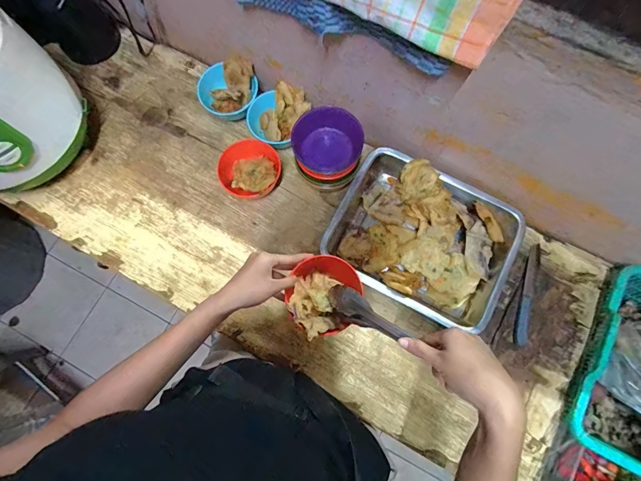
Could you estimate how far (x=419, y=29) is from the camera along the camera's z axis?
362mm

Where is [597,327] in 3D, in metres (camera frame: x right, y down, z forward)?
(0.470, 0.148, 0.567)

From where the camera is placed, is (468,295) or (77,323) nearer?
(468,295)

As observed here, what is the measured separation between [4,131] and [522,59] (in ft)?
2.242

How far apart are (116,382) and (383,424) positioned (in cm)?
39.4

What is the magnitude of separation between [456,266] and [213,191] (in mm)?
461

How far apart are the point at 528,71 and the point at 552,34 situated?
53 mm

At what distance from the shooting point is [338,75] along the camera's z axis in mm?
530

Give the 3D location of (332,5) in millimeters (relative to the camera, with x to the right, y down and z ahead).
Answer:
(14, -279, 396)

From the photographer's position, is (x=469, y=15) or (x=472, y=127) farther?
(x=472, y=127)

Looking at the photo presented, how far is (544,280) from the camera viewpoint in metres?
0.588

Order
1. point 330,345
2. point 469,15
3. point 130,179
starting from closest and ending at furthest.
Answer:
point 469,15 < point 330,345 < point 130,179

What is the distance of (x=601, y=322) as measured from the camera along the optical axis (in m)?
0.565

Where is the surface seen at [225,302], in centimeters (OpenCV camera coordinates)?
(-11.8, 7.6, 41.4)

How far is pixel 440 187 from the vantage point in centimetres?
57.5

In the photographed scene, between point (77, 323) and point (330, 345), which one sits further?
point (77, 323)

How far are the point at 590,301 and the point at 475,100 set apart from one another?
410 mm

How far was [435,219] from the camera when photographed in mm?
553

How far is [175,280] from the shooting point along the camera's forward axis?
1.928 ft

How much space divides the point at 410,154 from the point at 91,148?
0.607 m

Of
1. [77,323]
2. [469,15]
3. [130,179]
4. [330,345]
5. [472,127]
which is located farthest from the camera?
[77,323]

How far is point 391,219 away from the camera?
1.942ft

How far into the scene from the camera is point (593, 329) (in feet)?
1.865
